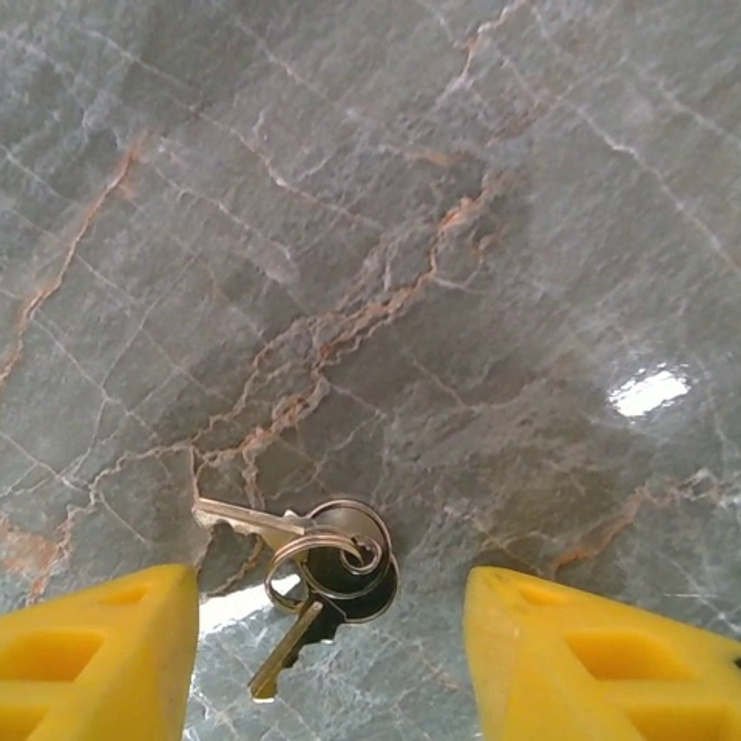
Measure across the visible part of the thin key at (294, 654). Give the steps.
Physical size ≈ 2.0 cm
Endpoints: (260, 701), (331, 604)
Size in pixels = √((331 - 260)² + (701 - 604)²) = 120 px
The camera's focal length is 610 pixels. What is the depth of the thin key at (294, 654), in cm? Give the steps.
Distance from the camera = focal length · physical size / size in pixels = 610 · 2.0 / 120 = 10.2 cm
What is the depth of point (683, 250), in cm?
7.5
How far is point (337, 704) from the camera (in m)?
0.10
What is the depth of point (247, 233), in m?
0.08
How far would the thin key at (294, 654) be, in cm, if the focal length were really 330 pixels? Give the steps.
Distance from the camera = focal length · physical size / size in pixels = 330 · 2.0 / 120 = 5.5 cm
